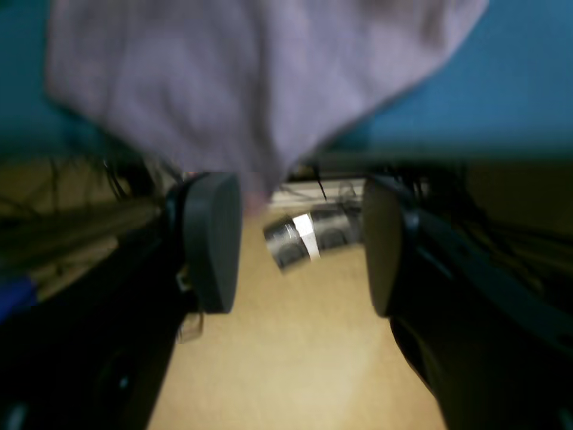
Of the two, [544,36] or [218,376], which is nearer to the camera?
[544,36]

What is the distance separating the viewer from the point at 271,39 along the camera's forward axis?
16.4 cm

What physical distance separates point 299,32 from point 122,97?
0.10 metres

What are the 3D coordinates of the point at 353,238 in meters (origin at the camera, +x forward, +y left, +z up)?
(0.857, -0.176, -0.062)

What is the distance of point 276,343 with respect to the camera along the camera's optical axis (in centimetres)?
94.6

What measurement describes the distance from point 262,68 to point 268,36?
15 millimetres

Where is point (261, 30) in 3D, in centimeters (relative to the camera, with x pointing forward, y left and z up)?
(16.3, 1.2, 9.2)

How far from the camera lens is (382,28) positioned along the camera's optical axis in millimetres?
166

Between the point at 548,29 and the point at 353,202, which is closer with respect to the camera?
the point at 548,29

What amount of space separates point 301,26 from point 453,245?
0.458ft

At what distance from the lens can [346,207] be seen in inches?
32.95

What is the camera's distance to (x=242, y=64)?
0.17 m

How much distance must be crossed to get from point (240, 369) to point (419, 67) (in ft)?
3.19

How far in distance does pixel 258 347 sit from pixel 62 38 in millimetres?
914

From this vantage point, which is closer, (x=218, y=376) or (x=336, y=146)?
(x=336, y=146)

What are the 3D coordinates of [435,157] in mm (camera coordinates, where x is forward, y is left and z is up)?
(191, -88, 34)

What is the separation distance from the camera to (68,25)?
164 millimetres

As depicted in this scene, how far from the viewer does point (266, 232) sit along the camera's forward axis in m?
0.87

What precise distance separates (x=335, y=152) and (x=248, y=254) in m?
0.74

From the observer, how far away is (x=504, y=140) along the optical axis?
7.20 inches

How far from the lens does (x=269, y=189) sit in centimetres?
18.2
